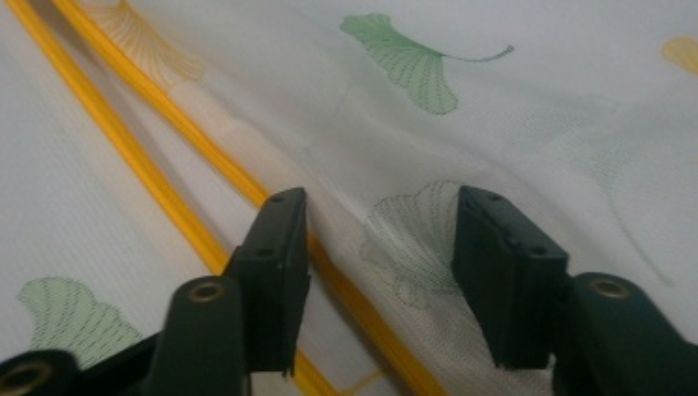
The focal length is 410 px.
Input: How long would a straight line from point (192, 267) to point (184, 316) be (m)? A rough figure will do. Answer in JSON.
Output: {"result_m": 0.07}
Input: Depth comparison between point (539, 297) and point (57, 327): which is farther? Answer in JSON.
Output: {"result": "point (57, 327)"}
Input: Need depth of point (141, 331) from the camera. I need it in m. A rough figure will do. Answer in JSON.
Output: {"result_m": 0.12}
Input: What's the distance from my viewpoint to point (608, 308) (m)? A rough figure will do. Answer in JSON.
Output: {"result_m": 0.07}
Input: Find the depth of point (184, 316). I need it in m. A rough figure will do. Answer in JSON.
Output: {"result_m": 0.06}
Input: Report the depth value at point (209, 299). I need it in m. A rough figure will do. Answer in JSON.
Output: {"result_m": 0.07}
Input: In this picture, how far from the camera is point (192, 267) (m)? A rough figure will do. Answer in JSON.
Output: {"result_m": 0.13}
